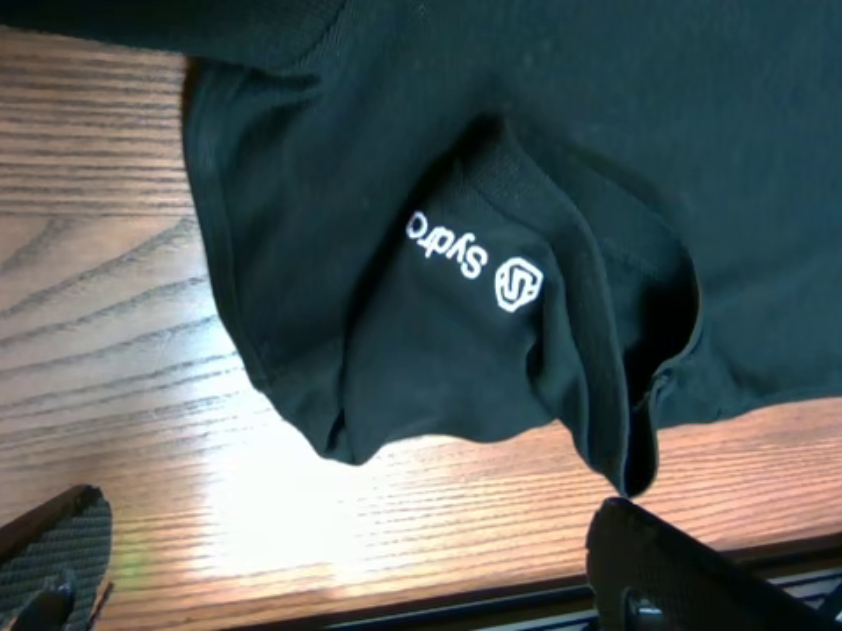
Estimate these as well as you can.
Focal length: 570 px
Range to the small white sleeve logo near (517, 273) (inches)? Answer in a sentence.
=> I'd estimate 6.8 in.
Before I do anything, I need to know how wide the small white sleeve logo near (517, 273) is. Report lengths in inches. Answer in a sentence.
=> My estimate is 0.5 in.
